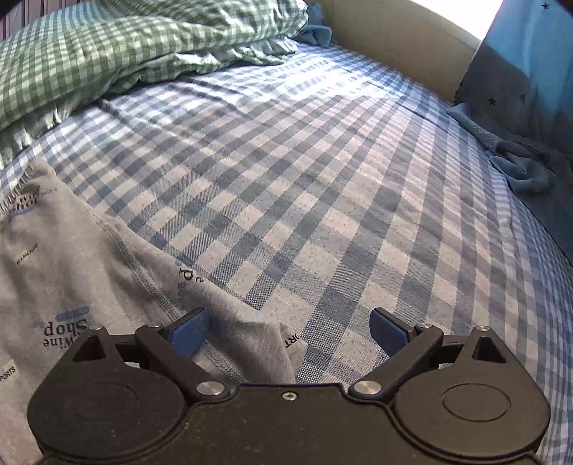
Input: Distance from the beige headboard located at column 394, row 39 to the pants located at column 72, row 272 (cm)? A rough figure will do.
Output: ~103 centimeters
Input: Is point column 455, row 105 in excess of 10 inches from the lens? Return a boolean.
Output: true
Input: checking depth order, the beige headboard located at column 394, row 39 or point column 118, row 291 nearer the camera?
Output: point column 118, row 291
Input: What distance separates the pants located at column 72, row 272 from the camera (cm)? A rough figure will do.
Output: ~14 centimeters
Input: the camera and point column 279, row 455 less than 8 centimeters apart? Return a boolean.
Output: true
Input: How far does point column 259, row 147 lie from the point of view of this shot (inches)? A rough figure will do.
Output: ~11 inches
